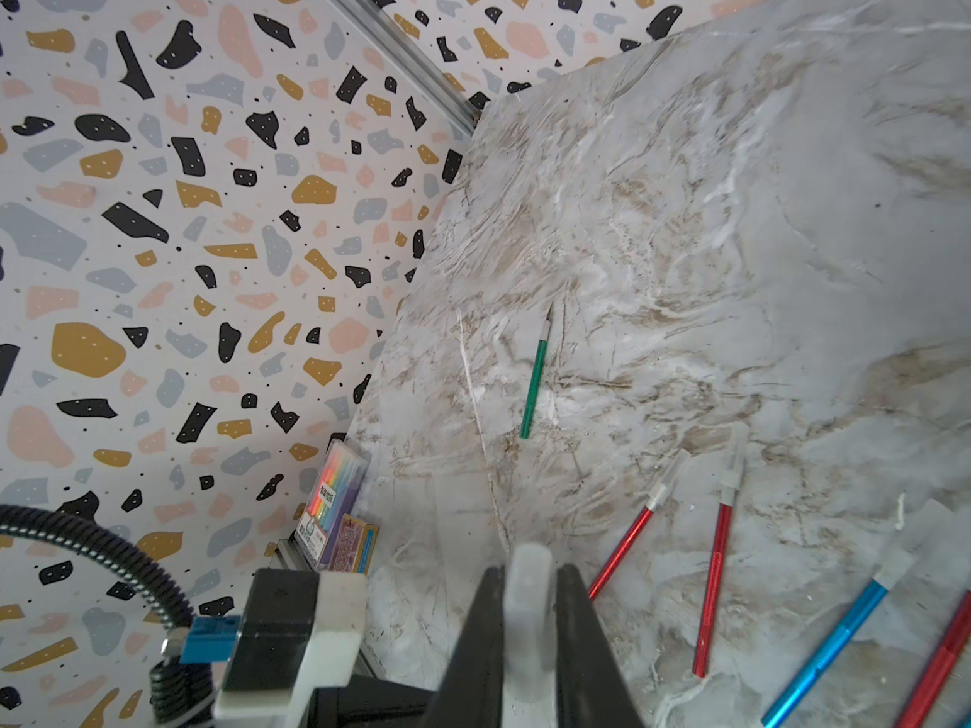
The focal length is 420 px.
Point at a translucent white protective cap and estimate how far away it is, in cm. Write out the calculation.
Location: (932, 516)
Edges: (876, 582), (941, 504)
Size in the image = sqrt((941 - 876)^2 + (582 - 504)^2) = 102 px
Actual size ≈ 4.8 cm
Depth = focal length * actual size / size in the image = 420 * 4.8 / 102 = 19.8 cm
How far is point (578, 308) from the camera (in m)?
0.421
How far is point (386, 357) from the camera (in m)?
0.641
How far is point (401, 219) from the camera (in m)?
0.719
